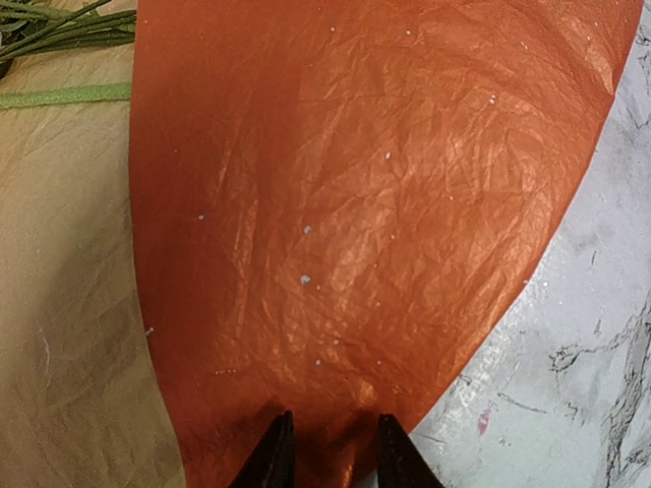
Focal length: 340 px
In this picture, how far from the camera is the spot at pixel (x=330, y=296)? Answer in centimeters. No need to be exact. roughly 10 centimeters
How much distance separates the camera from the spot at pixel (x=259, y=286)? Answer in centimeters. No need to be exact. roughly 10 centimeters
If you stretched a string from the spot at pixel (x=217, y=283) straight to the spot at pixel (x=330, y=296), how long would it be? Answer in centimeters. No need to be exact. roughly 3 centimeters
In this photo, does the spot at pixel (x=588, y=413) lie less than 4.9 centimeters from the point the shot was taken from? no
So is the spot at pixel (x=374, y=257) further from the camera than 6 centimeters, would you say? yes
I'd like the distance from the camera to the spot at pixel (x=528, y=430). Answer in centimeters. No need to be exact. roughly 9 centimeters
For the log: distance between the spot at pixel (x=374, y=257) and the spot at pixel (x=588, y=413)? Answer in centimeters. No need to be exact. roughly 10 centimeters
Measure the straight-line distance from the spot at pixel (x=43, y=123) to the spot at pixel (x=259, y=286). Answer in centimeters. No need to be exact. roughly 13 centimeters
